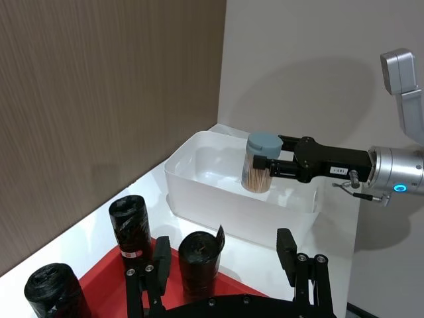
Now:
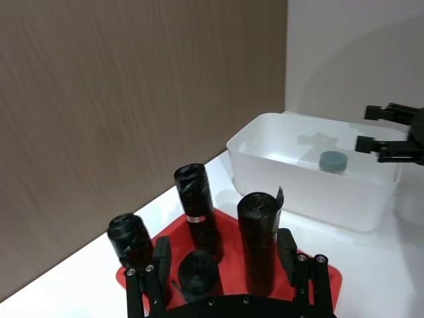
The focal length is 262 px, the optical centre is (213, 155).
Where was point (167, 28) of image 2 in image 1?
[101, 38]
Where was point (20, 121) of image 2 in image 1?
out of view
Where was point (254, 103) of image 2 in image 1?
[188, 116]
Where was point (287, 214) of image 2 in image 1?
hidden
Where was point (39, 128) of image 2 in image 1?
out of view
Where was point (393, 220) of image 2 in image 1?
[310, 237]
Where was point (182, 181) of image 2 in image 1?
[119, 217]
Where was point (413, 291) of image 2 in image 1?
hidden
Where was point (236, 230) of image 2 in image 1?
[173, 261]
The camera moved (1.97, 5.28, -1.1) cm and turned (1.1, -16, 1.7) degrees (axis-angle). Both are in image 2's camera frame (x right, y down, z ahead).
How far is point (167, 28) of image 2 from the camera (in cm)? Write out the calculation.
Match in image 1: (101, 38)
Lens distortion: small
Without the rotation = (101, 38) rotated by (-1.1, 16, -1.7) degrees = (178, 54)
Disparity in y = 54 - 28 = 26 px
Pixels from centre = 54 - 155 = -101 px
Depth = (focal length × move down - pixels from centre × move ahead) / disparity = (262 × 5.28 - (-101) × (-1.1)) / 26 = (1383.36 - 111.1) / 26 = 1272.26 / 26 = 48.9 cm
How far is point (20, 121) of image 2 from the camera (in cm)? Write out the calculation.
Match in image 1: out of view, so can't triangulate
Estimated depth ≈ 36.5 cm
